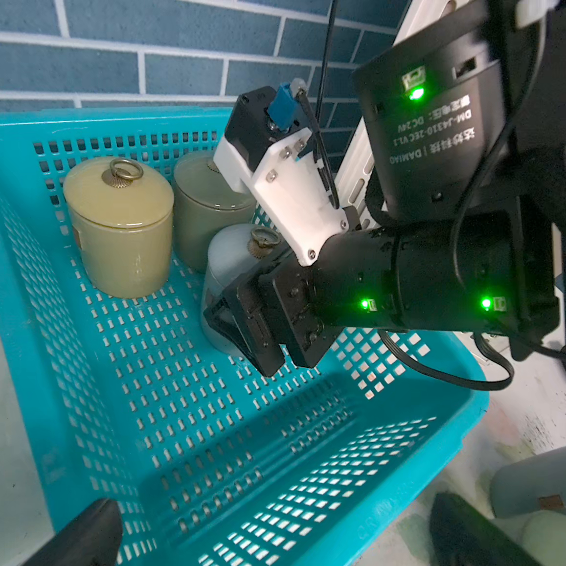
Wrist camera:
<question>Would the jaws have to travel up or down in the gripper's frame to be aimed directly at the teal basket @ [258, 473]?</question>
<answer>Down</answer>
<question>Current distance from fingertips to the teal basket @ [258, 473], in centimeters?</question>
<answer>About 18.0 centimeters</answer>
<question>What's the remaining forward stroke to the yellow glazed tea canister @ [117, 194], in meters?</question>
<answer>About 0.196 meters</answer>
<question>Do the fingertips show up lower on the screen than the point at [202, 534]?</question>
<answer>No</answer>
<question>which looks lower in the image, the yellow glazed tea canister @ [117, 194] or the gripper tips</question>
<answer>The gripper tips</answer>
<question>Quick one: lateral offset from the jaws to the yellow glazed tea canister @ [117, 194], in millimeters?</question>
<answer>119 millimeters to the left</answer>
